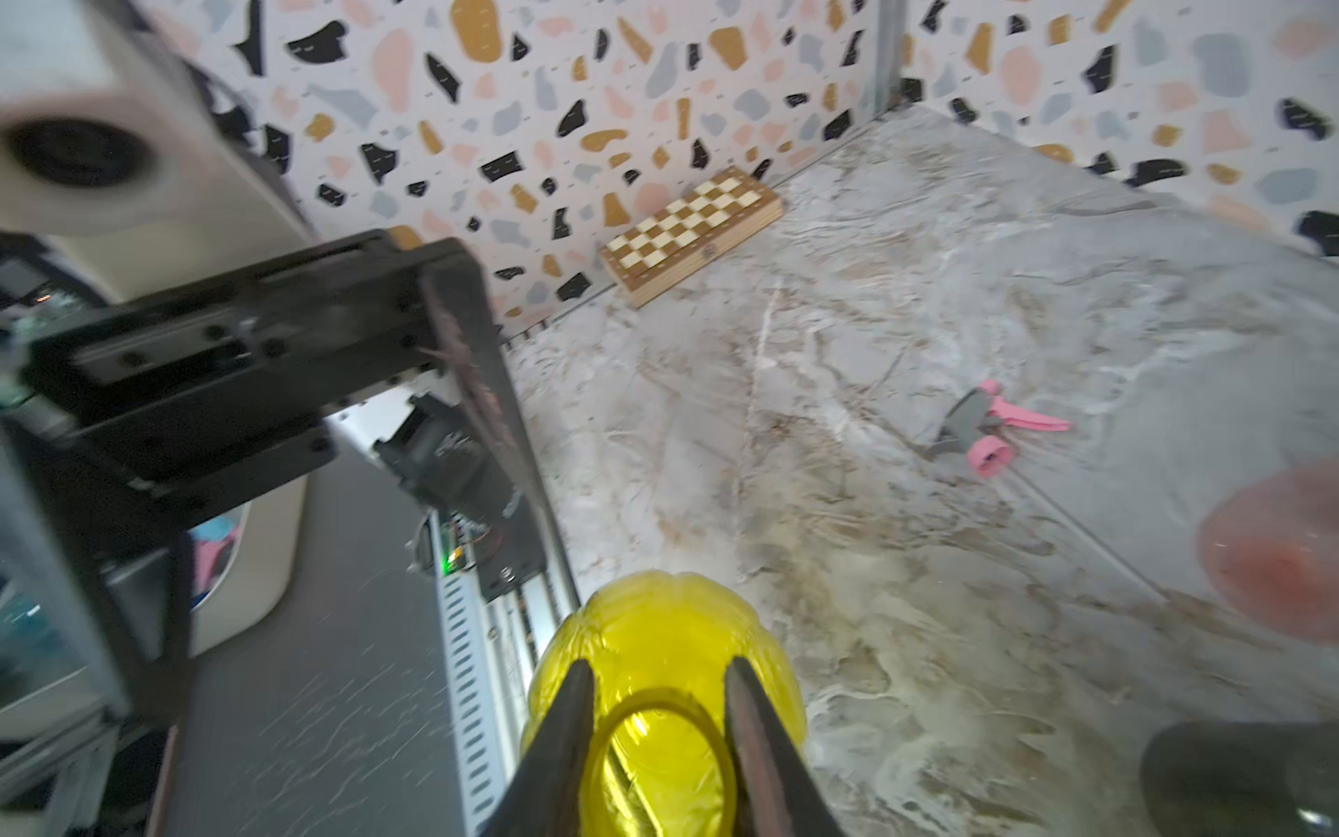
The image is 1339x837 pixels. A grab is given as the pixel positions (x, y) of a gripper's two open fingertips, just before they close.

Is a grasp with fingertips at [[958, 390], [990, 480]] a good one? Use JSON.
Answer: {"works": true}

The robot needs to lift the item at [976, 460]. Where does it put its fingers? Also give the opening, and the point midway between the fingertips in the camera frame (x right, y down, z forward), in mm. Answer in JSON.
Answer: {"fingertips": [[939, 409], [1022, 457]], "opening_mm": 71, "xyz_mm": [276, 13, 406]}

